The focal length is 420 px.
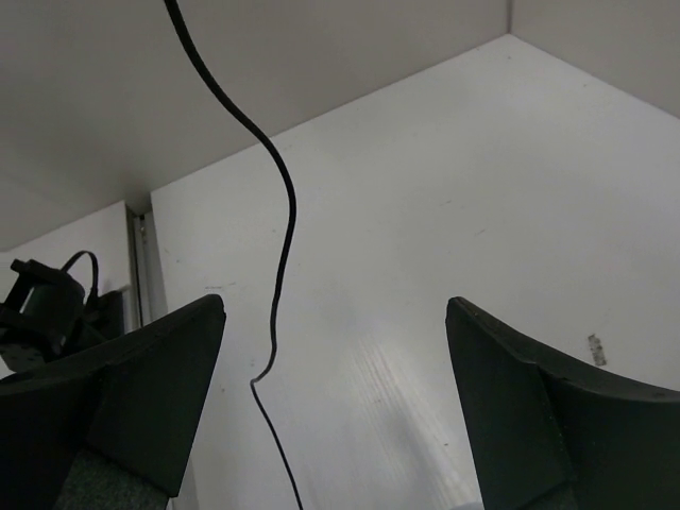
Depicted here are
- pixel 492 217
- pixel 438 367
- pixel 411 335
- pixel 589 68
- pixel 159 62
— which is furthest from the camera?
pixel 589 68

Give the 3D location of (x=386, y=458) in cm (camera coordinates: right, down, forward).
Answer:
(3.2, 17.9, 35.9)

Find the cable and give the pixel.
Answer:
[292,213]

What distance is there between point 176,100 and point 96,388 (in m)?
0.636

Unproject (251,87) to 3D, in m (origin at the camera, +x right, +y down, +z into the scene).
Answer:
(-0.154, -0.257, 0.651)

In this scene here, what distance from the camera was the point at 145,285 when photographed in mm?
562

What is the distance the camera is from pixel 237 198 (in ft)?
2.059

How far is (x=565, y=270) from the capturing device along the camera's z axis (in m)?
0.435

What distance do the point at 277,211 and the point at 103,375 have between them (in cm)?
52.0

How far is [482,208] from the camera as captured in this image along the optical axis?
0.512 m

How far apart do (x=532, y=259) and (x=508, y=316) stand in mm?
77

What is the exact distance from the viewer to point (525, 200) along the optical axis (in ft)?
1.660

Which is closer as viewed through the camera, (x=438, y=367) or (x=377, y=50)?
(x=438, y=367)

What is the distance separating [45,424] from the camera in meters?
0.062

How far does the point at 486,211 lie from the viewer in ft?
1.664

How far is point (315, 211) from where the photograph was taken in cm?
57.3

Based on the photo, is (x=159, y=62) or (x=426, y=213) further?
(x=159, y=62)

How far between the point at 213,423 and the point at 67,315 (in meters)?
0.178
